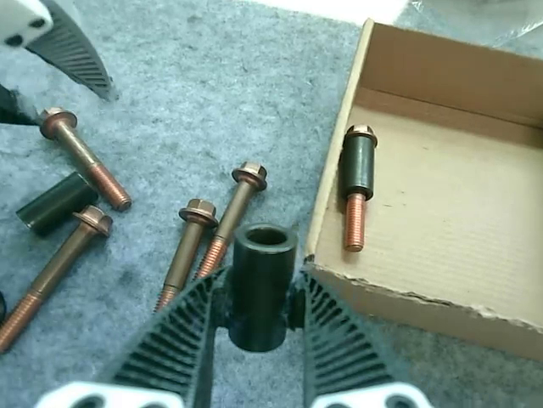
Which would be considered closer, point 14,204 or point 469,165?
point 14,204

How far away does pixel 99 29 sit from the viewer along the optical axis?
0.275 metres

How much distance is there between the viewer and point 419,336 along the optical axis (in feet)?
0.610

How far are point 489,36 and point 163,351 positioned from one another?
325 millimetres

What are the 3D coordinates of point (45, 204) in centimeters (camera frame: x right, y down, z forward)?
(-11.7, 0.0, 19.0)

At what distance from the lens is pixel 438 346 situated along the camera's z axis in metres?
0.184

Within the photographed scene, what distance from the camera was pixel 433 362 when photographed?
0.593 ft

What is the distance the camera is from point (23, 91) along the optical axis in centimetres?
24.2

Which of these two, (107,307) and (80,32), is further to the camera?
(107,307)

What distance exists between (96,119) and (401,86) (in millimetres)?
195

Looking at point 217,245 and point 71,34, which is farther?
point 217,245

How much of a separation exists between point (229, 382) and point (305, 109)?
0.548 ft

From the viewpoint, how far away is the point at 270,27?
0.288 metres

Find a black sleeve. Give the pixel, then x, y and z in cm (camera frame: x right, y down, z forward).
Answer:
(264,275), at (-0.5, 2.0, 11.0)

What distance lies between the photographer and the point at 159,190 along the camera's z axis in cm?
21.5

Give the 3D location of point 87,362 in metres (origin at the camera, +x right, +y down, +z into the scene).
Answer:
(-0.086, 0.070, 0.171)

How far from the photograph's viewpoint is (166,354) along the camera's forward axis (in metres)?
0.087

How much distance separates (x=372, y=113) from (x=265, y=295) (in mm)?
176
